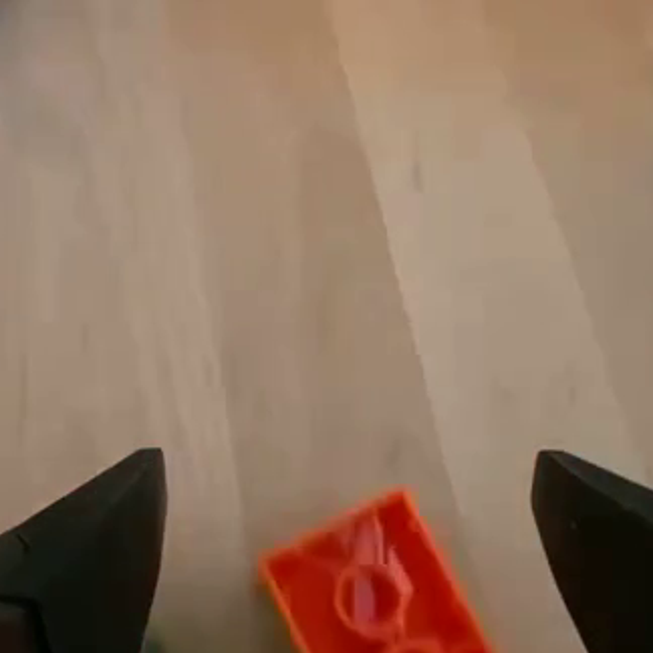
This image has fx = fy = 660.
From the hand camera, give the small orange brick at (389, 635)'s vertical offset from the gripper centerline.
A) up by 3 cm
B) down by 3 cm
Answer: B
